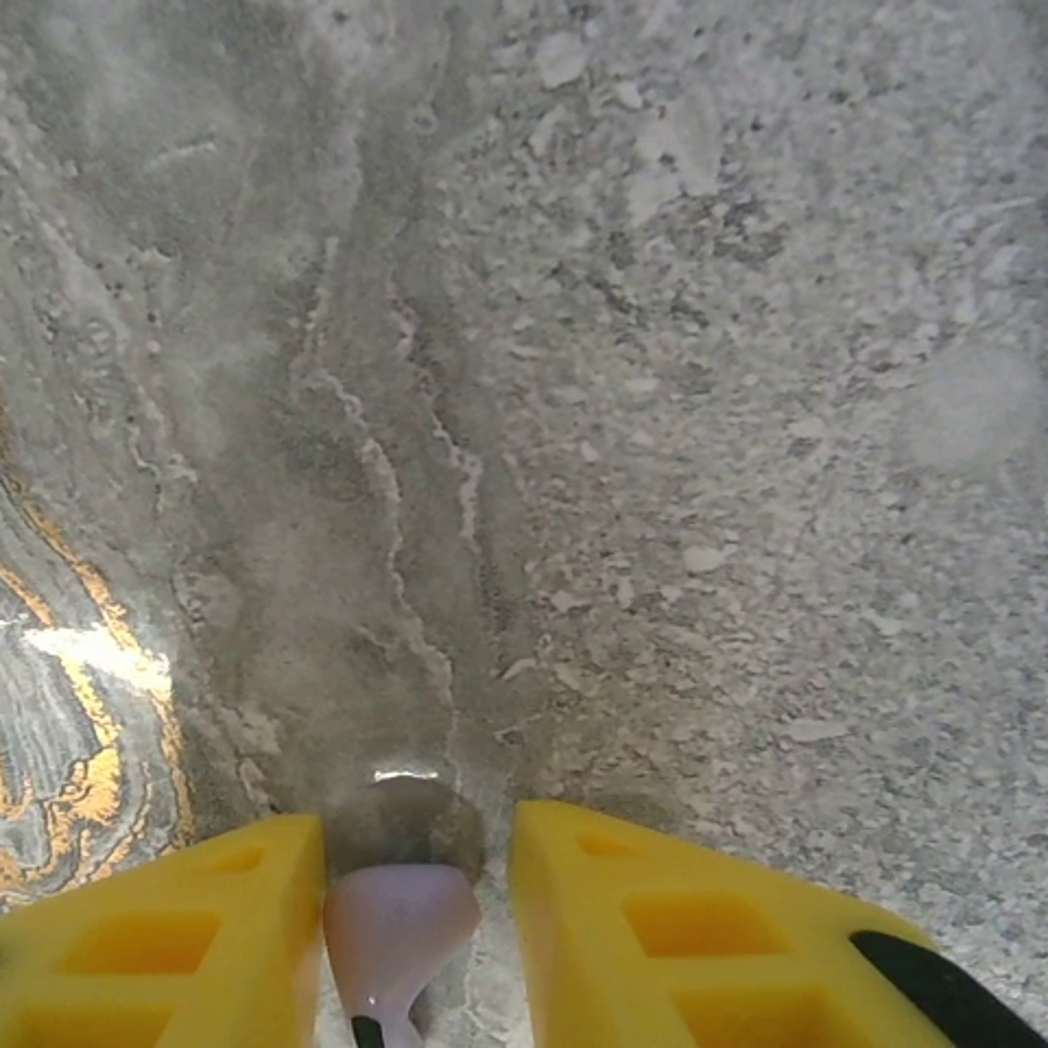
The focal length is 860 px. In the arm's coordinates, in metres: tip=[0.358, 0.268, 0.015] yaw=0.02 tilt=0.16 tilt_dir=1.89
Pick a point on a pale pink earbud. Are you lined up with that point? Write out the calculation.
Pale pink earbud: pixel (400, 929)
Spot straight below the gripper: (420, 847)
Gap right in the picture ≈ -0.002 m
Gap up in the picture ≈ -0.004 m
Picture right, in the arm's axes = (cos(yaw), sin(yaw)) = (cos(0.02), sin(0.02)) = (1.000, 0.020)
Picture up, in the arm's axes = (-sin(yaw), cos(yaw)) = (-0.020, 1.000)
Move = gap right × picture right + gap up × picture up = -0.002 × (1.000, 0.020) + (-0.004) × (-0.020, 1.000) = (-0.002, -0.004) m
Target = tip + move = (0.358, 0.268) + (-0.002, -0.004) = (0.356, 0.264) m
Distance to move = √((-0.002)² + (-0.004)²) = 0.004 m
Lined up (within 0.02 m)? 0.004 < 0.02, so yes
